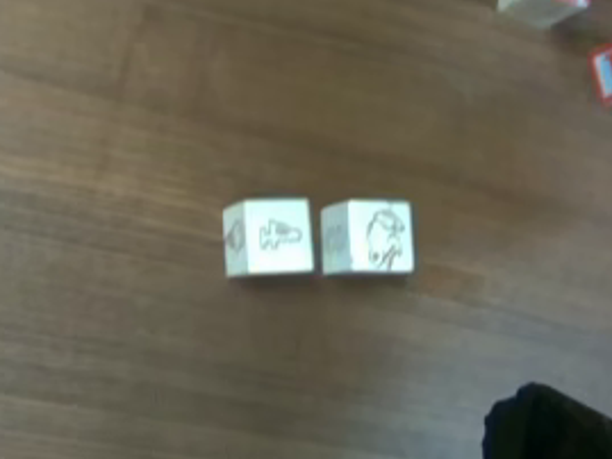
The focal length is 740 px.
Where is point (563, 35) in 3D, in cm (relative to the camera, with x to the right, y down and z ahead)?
(13.5, -10.6, 42.5)

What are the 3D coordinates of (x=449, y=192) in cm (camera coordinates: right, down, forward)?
(6.7, -1.9, 38.3)

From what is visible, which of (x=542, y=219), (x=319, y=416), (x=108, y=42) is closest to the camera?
(x=108, y=42)

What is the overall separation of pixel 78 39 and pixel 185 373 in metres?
0.15

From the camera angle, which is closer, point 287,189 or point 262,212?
point 262,212

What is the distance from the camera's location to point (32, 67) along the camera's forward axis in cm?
30.4

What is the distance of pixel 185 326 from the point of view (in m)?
0.32

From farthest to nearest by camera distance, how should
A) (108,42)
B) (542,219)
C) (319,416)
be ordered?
(542,219) > (319,416) > (108,42)

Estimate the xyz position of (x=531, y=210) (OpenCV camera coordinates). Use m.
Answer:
(0.109, -0.011, 0.401)

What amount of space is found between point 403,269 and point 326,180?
0.06 m

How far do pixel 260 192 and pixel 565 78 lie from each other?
18.7 cm

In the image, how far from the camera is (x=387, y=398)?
355 mm

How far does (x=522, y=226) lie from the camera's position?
0.40m

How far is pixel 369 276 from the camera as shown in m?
0.36

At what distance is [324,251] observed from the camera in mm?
345

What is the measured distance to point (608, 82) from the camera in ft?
1.38

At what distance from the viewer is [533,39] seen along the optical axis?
0.42m

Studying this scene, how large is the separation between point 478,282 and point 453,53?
116 millimetres

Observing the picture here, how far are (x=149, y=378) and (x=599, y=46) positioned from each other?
0.960 feet

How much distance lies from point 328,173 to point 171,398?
12.6cm

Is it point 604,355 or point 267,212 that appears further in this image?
point 604,355

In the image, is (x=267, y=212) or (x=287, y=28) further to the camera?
(x=287, y=28)

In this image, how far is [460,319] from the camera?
375mm
